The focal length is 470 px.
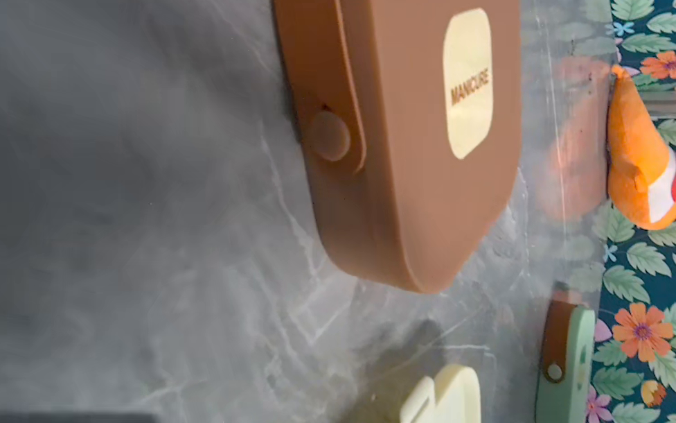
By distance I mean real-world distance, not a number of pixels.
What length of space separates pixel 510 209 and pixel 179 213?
229 millimetres

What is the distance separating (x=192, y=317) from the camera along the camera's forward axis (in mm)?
103

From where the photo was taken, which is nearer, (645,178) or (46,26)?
(46,26)

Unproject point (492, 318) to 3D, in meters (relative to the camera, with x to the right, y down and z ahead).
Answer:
(0.093, 0.060, 0.270)

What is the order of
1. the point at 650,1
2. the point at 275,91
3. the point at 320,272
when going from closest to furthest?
1. the point at 275,91
2. the point at 320,272
3. the point at 650,1

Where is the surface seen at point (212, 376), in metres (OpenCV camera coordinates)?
(-0.028, 0.034, 0.108)

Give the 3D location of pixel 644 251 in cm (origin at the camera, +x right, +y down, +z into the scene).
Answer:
(53.2, 6.5, 75.5)

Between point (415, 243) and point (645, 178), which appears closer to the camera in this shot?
point (415, 243)

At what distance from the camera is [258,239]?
0.377 feet

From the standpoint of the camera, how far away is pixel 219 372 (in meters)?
0.109

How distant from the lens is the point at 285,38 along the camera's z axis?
111mm

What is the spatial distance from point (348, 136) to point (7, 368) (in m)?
0.073

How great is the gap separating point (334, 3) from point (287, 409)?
0.098 meters

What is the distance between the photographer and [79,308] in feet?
0.276

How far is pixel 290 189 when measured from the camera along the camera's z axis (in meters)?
0.122

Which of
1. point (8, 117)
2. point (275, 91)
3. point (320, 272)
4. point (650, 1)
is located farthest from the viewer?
point (650, 1)

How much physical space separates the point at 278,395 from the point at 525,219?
235 millimetres

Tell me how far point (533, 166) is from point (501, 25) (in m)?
0.174

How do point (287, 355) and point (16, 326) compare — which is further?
point (287, 355)

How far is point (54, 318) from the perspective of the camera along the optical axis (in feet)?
0.268

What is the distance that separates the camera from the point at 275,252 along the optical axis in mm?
120

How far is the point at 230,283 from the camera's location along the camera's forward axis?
11.0 cm

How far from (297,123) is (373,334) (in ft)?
0.251
